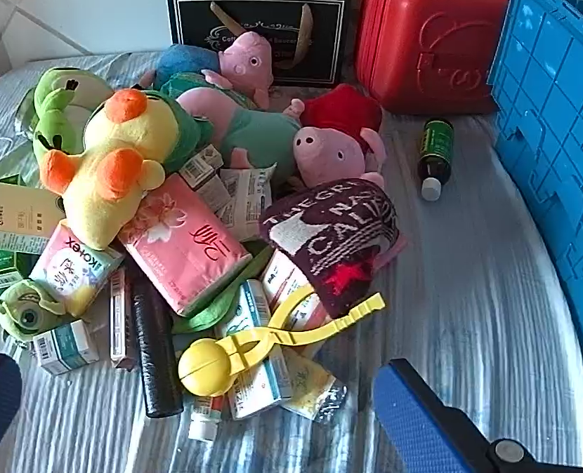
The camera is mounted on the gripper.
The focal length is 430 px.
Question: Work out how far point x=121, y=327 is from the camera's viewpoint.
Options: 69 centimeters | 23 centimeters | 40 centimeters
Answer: 40 centimeters

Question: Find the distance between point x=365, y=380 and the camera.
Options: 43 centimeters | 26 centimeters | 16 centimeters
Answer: 43 centimeters

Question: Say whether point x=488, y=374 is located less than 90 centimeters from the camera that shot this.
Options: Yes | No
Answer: Yes

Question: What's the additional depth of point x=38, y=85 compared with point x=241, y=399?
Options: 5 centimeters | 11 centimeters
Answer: 11 centimeters

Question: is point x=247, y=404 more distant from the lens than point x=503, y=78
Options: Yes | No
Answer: No

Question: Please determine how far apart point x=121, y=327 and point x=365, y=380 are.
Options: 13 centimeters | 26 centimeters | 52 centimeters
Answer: 26 centimeters

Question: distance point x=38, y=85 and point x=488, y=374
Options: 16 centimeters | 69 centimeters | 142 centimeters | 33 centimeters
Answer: 69 centimeters

